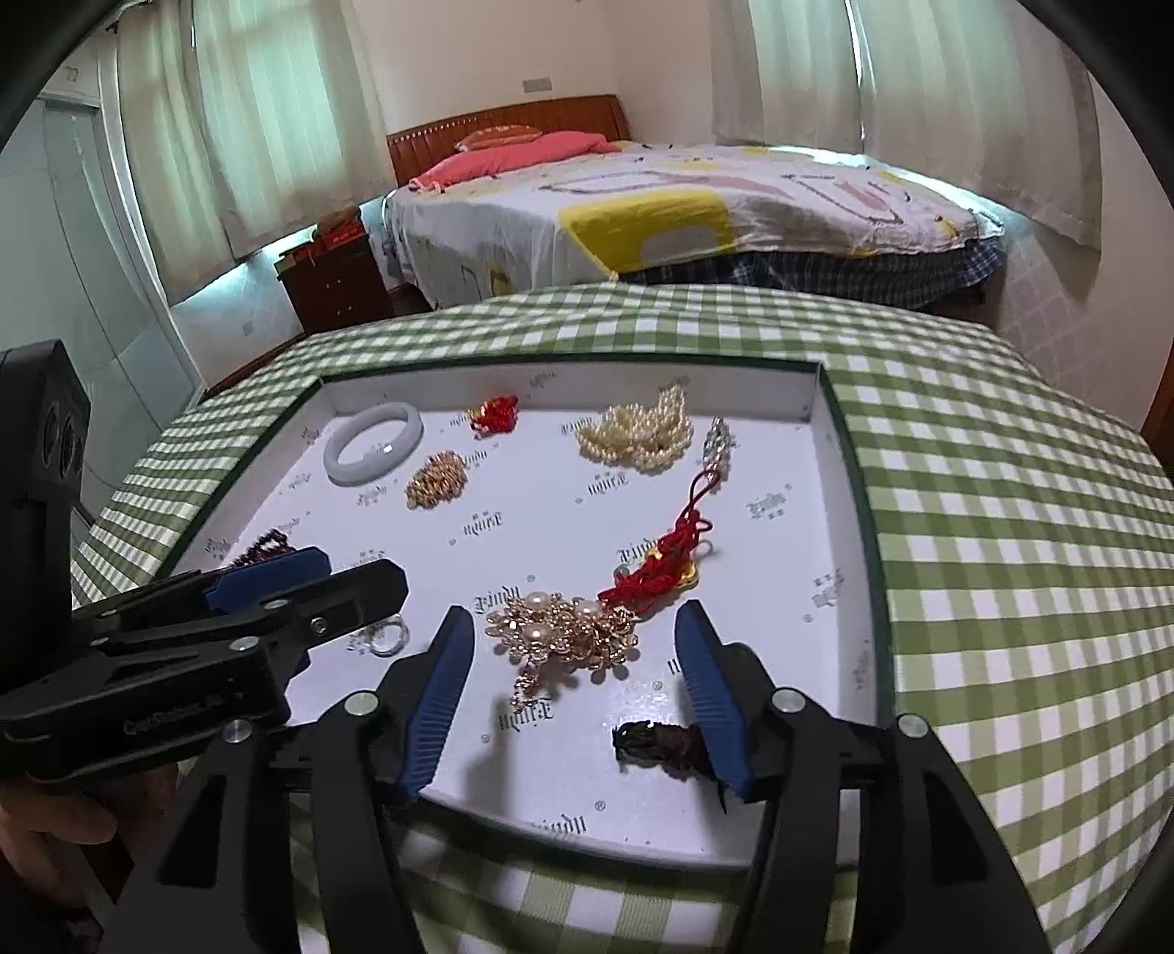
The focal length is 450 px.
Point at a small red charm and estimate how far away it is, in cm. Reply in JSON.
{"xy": [495, 415], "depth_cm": 24.7}
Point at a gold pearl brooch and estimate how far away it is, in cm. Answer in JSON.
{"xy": [646, 439], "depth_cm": 20.4}
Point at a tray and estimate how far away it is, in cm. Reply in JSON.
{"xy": [789, 568], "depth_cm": 15.9}
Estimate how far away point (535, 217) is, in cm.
43.5
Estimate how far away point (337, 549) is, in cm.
20.8
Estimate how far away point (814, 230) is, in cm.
50.2
